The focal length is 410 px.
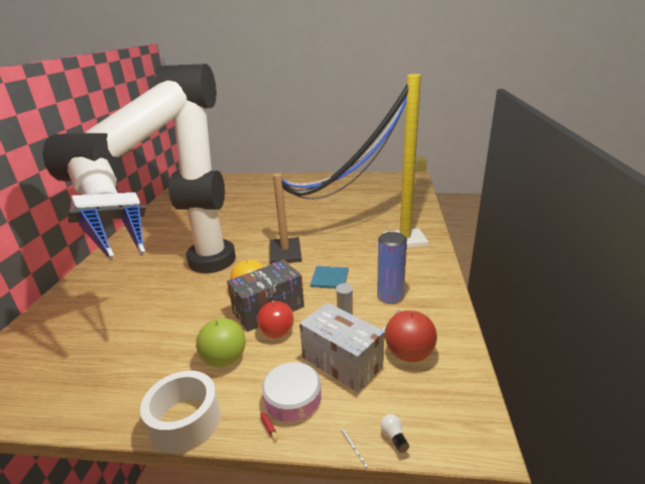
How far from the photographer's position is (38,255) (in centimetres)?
87.1

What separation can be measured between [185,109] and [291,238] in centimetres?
37.9

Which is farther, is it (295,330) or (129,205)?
(295,330)

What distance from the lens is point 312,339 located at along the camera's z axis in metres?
0.642

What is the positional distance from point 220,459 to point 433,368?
13.35 inches

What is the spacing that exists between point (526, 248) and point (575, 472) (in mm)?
487

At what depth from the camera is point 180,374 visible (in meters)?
0.603

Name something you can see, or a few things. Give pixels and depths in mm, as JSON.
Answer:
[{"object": "cylinder", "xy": [345, 297], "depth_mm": 727}, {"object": "box", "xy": [265, 290], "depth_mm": 734}, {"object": "bulb", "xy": [394, 432], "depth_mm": 533}]

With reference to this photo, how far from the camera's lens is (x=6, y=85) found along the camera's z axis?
0.790 m

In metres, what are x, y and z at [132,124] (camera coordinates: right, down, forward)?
(-0.341, -0.211, 0.744)

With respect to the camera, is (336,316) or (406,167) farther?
(406,167)

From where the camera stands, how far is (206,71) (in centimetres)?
80.9

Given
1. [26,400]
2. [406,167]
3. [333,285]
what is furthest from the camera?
[406,167]

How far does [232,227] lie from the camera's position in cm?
112.5

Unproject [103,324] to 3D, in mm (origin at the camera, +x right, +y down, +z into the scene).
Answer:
(-417, 156, 788)

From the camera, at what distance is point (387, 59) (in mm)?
2691

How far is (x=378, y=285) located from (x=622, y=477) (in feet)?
1.549

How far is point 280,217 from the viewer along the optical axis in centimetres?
93.4
